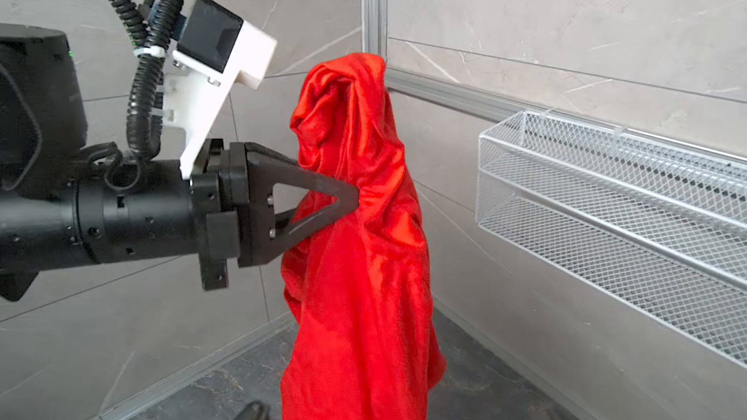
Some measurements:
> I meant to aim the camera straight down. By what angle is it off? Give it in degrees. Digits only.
60
